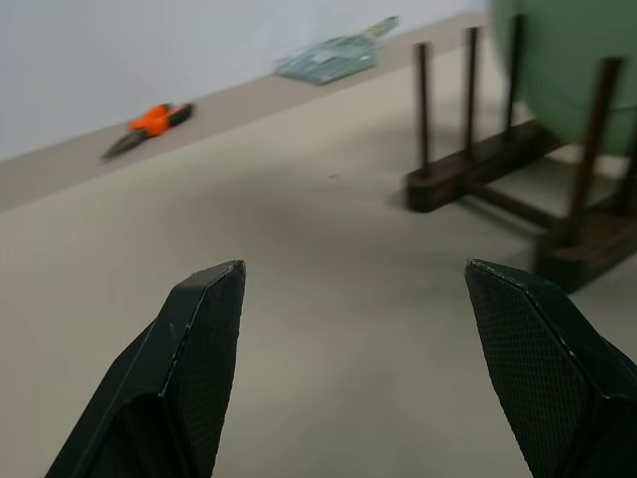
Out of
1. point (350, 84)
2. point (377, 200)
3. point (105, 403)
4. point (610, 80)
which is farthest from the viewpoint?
point (350, 84)

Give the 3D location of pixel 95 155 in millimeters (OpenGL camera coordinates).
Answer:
(-251, 94, -445)

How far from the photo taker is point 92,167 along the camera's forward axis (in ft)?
1.35

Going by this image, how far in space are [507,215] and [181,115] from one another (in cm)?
40.8

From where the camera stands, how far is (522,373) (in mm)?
75

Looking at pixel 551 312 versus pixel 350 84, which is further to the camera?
pixel 350 84

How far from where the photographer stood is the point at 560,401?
64 millimetres

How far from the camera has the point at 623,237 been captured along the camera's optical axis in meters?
0.17

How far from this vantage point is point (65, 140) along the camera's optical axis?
1.677 feet

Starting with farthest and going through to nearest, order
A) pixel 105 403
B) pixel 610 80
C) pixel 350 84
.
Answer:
pixel 350 84 > pixel 610 80 > pixel 105 403

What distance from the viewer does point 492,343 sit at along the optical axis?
0.292 ft

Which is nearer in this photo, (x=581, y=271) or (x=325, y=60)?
(x=581, y=271)

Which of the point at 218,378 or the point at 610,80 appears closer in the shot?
the point at 218,378

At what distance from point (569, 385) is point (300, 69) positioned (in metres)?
0.59

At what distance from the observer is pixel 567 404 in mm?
62

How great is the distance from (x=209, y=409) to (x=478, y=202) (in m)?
0.21

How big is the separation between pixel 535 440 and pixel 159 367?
67 millimetres

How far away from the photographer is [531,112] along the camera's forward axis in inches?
10.02

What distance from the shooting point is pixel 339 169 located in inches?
12.01

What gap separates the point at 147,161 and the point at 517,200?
0.34 m

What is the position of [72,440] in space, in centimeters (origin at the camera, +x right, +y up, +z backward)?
(-3.5, -2.8, -5.5)

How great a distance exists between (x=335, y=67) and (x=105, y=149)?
31.4cm

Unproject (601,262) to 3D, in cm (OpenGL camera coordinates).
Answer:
(12.5, -1.0, -17.4)
